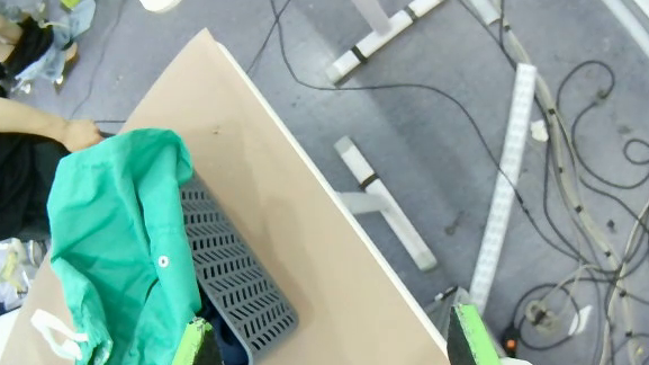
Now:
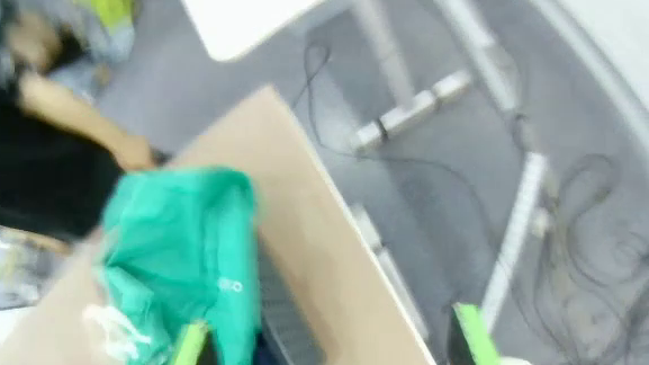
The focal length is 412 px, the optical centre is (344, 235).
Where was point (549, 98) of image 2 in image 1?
[532, 2]
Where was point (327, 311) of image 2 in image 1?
[295, 266]
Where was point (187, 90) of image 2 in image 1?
[154, 52]
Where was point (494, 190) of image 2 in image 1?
[485, 105]
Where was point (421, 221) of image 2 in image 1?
[412, 146]
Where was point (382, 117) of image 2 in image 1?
[359, 44]
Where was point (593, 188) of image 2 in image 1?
[591, 93]
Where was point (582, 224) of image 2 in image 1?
[583, 132]
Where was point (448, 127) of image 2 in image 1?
[428, 44]
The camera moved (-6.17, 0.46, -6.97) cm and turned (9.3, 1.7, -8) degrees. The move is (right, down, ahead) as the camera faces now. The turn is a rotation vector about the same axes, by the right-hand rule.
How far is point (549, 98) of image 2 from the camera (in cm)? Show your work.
Same point in image 1: (532, 2)
Lens distortion: too large to triangulate
Depth ≈ 130.1 cm
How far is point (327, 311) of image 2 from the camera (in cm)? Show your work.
Same point in image 1: (295, 266)
Lens distortion: small
With the camera's turn undone = (295, 266) rotated by (-9.3, -1.7, 8) degrees = (272, 326)
Parallax in x = 272 − 327 = -55 px
Pixels from centre = 272 − 344 = -72 px
Depth = (focal length × move right − pixels from centre × move ahead) ÷ parallax = (412 × (-6.17) − (-72) × (-6.97)) ÷ (-55) = (-2542.04 − 501.84) ÷ (-55) = -3043.88 ÷ (-55) = 55.3 cm
